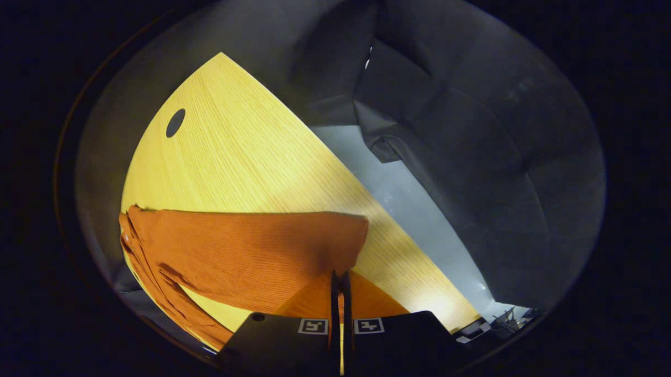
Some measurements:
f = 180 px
the point at (232, 164) depth	13.5 centimetres
lens-to-point at (218, 194) distance	13.8 centimetres
depth at the point at (450, 161)	54.9 centimetres
the point at (236, 129) camera distance	13.6 centimetres
distance from camera to the point at (447, 203)	70.3 centimetres
